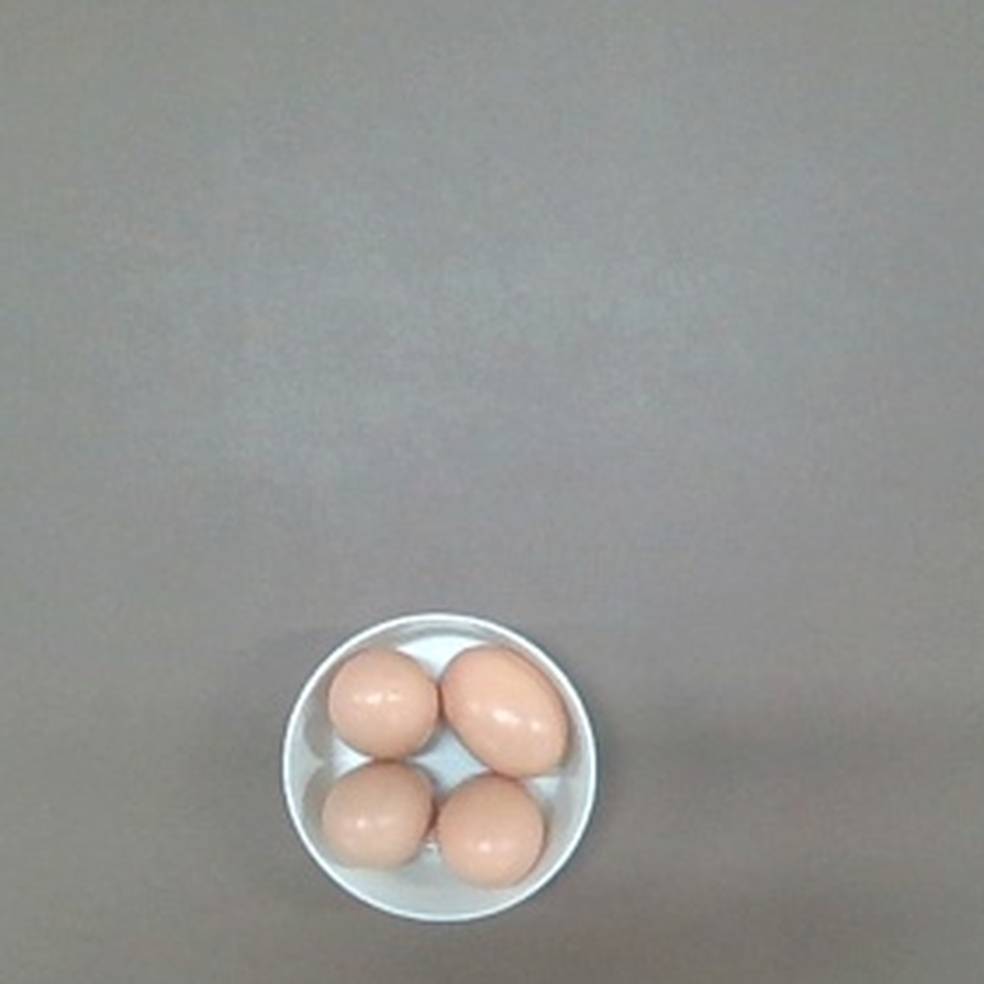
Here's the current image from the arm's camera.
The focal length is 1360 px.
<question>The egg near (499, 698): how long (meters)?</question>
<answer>0.058</answer>
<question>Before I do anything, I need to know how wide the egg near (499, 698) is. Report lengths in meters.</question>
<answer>0.039</answer>
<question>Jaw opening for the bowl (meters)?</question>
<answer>0.120</answer>
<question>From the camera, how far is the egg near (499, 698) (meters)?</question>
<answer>0.513</answer>
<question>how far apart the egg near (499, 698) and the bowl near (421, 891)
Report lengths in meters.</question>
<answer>0.083</answer>
